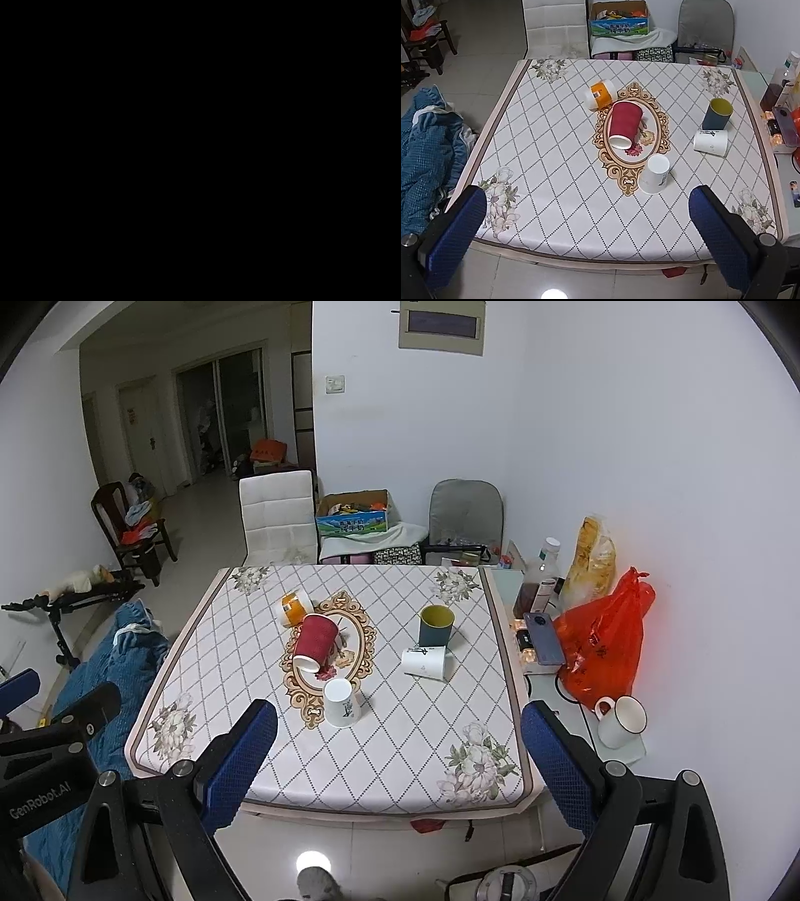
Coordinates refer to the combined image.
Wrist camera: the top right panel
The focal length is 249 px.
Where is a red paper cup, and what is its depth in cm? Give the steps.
Position in the image: (625, 125)
Opposite edges: (619, 149), (629, 101)
Size in pixels = sqrt((629 - 619)^2 + (149 - 101)^2) = 49 px
Actual size: about 13.5 cm
Depth = focal length * actual size / size in pixels = 249 * 13.5 / 49 = 68.6 cm
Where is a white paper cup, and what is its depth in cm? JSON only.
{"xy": [710, 141], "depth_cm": 61.0}
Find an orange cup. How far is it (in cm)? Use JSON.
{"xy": [600, 94], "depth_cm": 74.4}
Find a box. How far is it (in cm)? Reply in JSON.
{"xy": [619, 18], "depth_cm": 141.1}
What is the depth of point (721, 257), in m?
0.078
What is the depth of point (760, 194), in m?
0.536
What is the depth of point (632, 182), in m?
0.610
